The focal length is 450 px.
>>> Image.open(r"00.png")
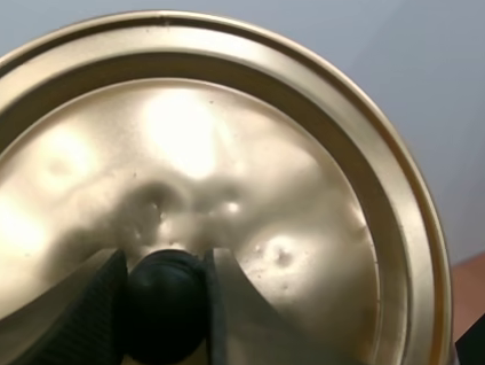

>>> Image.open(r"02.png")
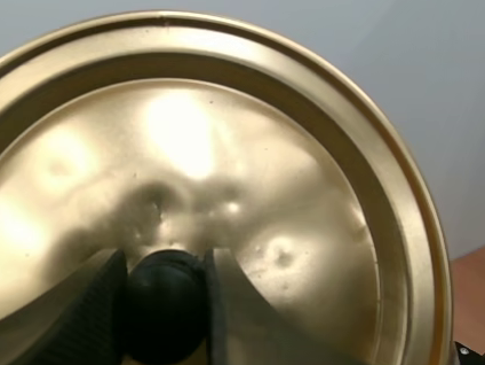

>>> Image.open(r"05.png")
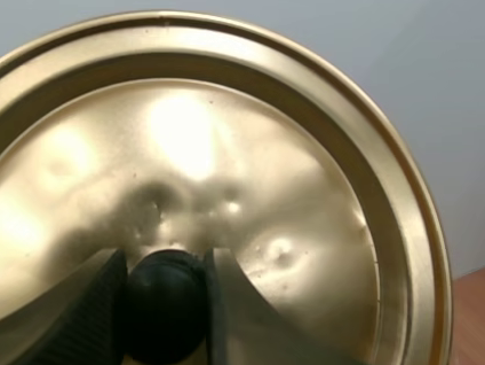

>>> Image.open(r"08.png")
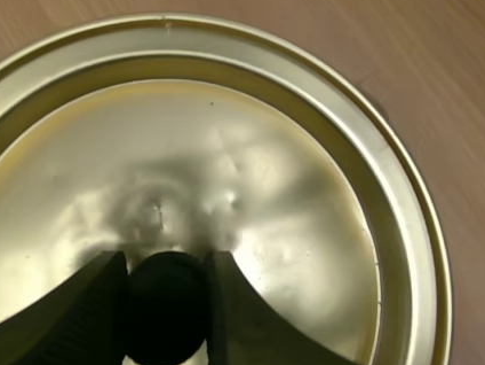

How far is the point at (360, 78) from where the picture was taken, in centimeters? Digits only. 27.6
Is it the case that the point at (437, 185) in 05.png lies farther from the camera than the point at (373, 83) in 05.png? Yes
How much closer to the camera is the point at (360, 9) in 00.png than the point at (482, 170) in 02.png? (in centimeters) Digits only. 18.9
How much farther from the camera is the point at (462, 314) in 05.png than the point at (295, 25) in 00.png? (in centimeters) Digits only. 17.3
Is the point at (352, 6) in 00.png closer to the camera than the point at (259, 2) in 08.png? No
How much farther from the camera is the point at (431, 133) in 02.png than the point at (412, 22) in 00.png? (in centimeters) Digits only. 8.3
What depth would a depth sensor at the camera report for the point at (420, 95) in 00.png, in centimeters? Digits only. 57.9
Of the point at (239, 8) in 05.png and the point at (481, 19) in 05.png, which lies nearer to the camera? point at (239, 8) in 05.png
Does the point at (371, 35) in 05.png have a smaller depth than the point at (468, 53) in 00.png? Yes
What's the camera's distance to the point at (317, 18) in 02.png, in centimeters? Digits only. 48.2
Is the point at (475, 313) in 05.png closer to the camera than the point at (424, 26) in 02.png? No
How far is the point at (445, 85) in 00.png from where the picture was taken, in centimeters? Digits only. 59.0
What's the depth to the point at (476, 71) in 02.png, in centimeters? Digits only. 60.9
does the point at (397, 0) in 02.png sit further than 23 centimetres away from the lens Yes
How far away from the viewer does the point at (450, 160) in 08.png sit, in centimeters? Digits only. 27.4
